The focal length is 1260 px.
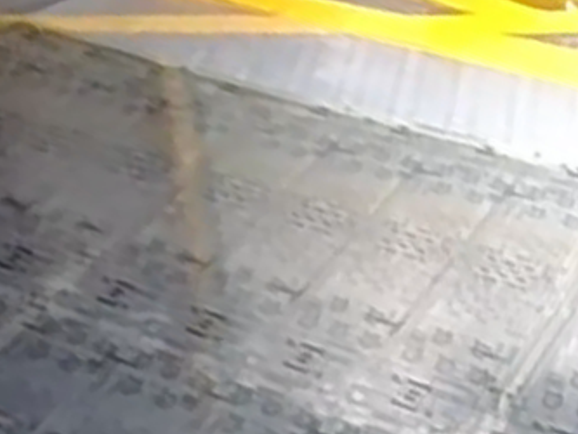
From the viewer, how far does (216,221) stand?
54.5 centimetres

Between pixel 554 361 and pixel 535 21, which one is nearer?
pixel 554 361

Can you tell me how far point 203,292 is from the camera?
1.658ft

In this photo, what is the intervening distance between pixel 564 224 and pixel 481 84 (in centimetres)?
12.7

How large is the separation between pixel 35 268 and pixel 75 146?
0.10 meters

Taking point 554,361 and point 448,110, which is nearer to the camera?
point 554,361

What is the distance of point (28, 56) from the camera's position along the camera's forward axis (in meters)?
0.68

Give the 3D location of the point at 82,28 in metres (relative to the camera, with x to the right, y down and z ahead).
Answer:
(-0.115, -0.105, 0.708)

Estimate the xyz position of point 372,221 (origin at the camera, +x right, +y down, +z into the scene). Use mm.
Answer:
(35, 2, 533)

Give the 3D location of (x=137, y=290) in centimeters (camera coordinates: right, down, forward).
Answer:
(-6.0, 2.9, 51.2)

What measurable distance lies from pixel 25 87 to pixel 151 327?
21.2 cm

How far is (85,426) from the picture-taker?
44.6 cm

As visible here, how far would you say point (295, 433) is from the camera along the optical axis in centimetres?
43.4

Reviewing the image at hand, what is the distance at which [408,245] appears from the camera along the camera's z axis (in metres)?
0.52

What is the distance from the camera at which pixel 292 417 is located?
1.438 feet

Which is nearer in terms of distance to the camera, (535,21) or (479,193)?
(479,193)

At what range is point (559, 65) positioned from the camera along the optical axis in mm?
633

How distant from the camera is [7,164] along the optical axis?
1.951ft

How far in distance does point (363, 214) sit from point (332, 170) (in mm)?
39

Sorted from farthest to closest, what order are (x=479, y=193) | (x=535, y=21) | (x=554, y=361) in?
(x=535, y=21) > (x=479, y=193) > (x=554, y=361)

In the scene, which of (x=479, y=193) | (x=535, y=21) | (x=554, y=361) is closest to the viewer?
(x=554, y=361)

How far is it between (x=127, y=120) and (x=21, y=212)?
0.09 meters

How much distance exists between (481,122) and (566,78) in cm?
5.7
